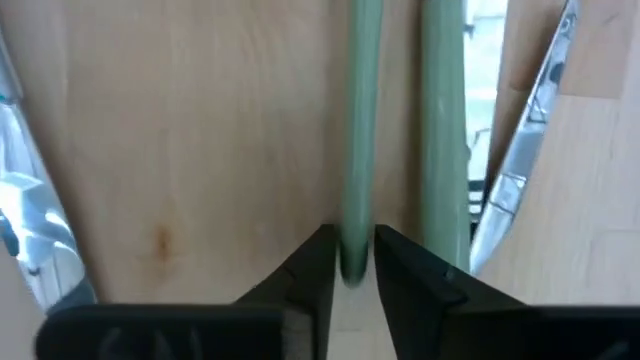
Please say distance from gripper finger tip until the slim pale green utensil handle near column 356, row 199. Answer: 1.8 cm.
